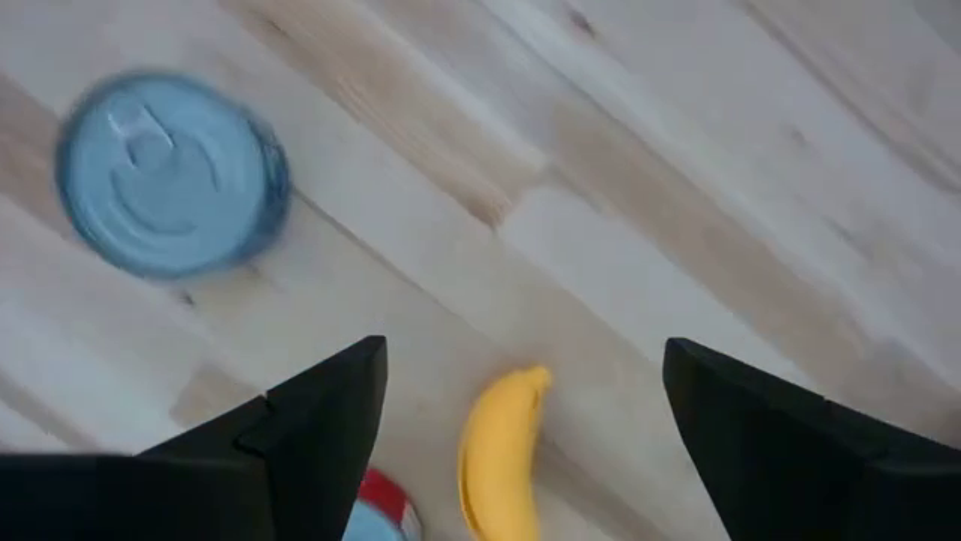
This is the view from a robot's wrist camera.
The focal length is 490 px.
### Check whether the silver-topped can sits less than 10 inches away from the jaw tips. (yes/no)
yes

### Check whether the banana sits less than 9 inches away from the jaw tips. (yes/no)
yes

